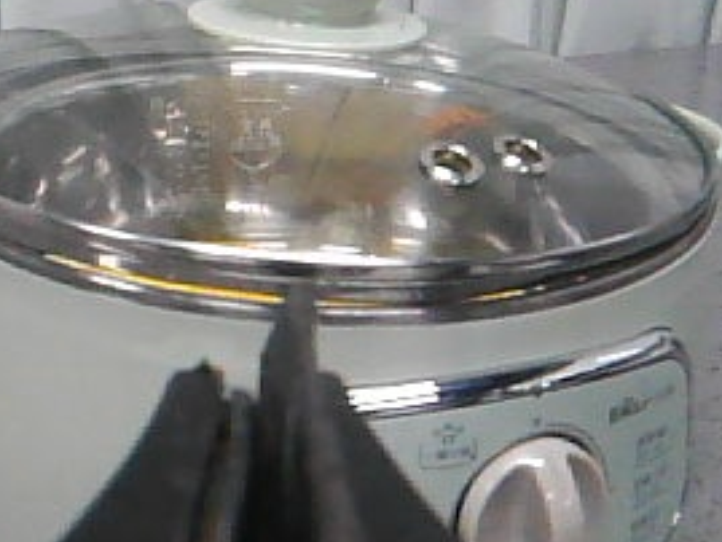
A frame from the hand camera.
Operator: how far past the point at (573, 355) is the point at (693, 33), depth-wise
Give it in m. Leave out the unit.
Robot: 0.720
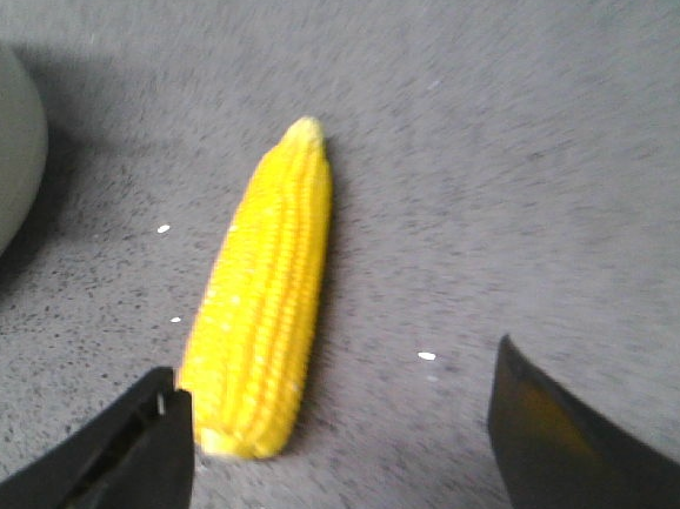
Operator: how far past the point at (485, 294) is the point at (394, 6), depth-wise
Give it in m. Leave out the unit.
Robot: 0.127
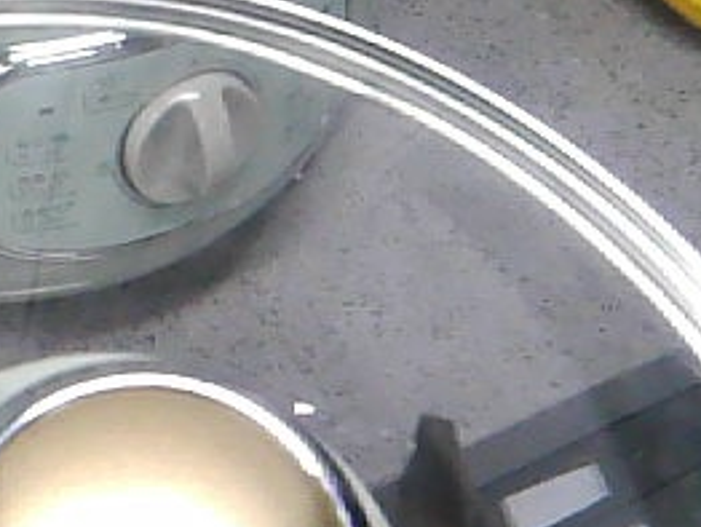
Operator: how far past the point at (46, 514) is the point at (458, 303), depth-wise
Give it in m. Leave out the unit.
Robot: 0.312
